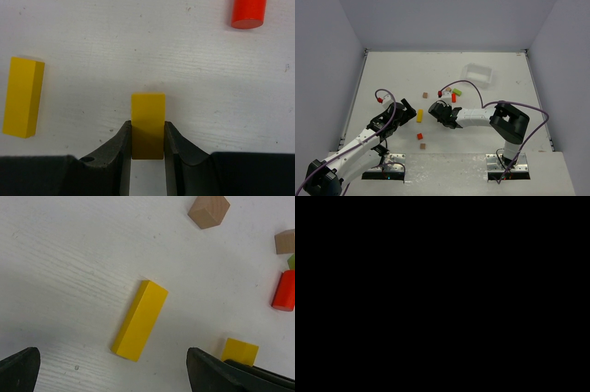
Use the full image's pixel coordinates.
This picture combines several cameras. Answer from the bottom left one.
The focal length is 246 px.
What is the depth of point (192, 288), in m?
0.264
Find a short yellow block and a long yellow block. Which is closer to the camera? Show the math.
Short yellow block: pixel (239, 351), depth ≈ 26.8 cm
Long yellow block: pixel (140, 320), depth ≈ 22.9 cm
Compare the depths: 22.9 < 26.8
Answer: long yellow block
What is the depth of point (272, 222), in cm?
30.6
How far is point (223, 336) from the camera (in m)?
0.296
